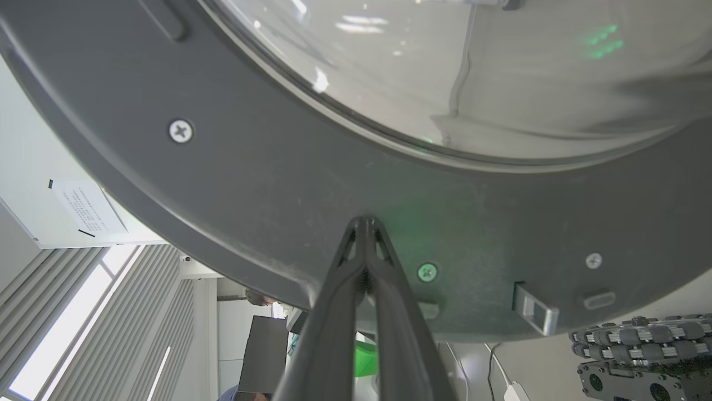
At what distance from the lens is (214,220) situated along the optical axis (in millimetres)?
128

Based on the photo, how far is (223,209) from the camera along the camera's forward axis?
0.417 ft

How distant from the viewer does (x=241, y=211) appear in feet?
0.421

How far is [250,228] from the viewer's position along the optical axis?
13.0 cm

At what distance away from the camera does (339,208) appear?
5.07 inches

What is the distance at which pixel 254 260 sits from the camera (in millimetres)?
132

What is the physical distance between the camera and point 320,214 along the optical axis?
12.9 cm
